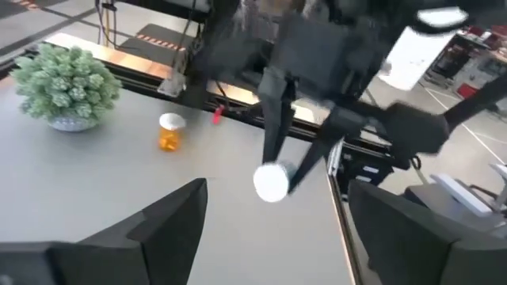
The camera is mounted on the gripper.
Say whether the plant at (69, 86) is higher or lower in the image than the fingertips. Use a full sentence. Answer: In the image, the plant at (69, 86) appears higher than the fingertips.
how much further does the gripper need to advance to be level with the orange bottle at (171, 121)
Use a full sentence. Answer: Measured along the approach axis, the fingertips are short of the orange bottle at (171, 121) by 37.2 cm.
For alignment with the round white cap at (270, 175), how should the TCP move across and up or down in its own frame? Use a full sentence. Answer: To line the gripper up with the round white cap at (270, 175) in its own frame, it should move 0.1 cm to the right and 3.2 cm down.
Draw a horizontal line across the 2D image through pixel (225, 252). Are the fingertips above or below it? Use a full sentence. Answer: In the 2D image, the fingertips are above pixel (225, 252).
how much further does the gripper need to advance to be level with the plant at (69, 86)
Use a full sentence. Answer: Measured along the approach axis, the fingertips are short of the plant at (69, 86) by 30.0 cm.
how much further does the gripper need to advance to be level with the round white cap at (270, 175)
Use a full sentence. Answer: Measured along the approach axis, the fingertips are short of the round white cap at (270, 175) by 7.6 cm.
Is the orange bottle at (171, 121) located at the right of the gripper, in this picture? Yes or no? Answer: No.
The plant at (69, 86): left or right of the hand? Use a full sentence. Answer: In this image, the plant at (69, 86) sits on the gripper's left.
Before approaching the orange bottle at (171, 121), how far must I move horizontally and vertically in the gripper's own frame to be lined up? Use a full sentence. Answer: The sideways and vertical offset from the gripper's axis to the orange bottle at (171, 121) is 17.0 cm to the left and 6.8 cm down.
